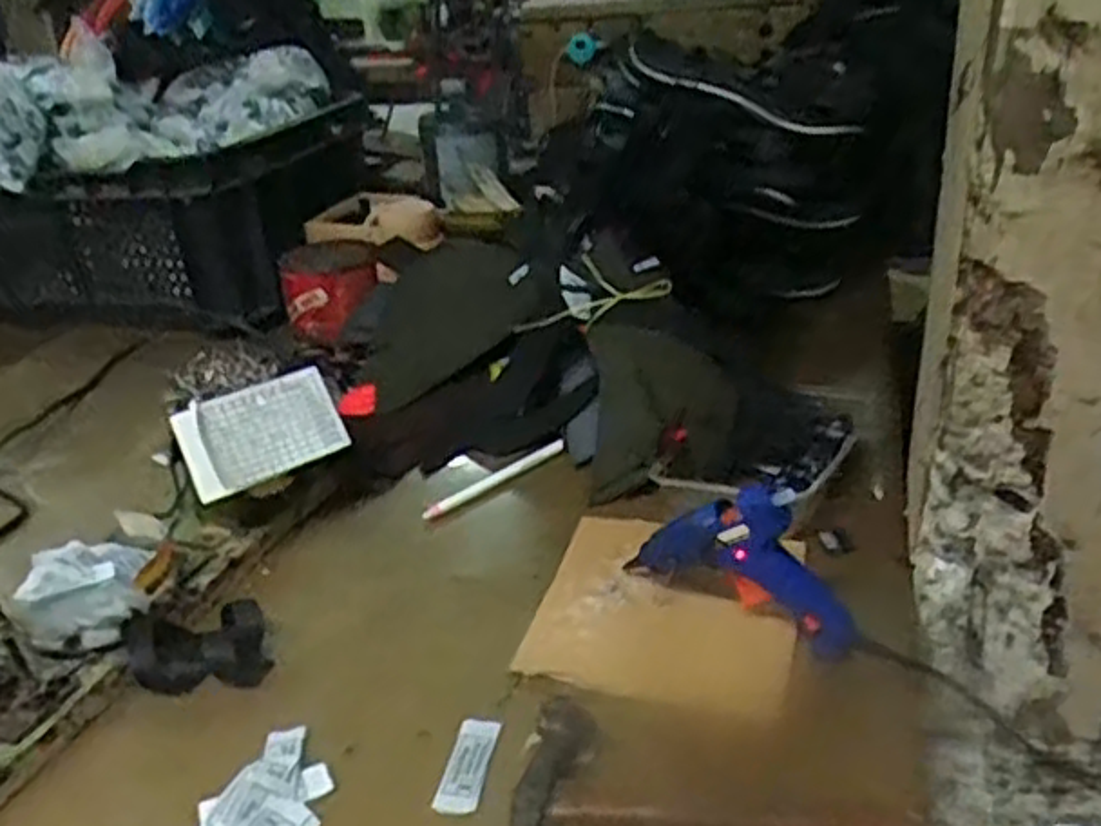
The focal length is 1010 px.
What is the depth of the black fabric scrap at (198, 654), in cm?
59.3
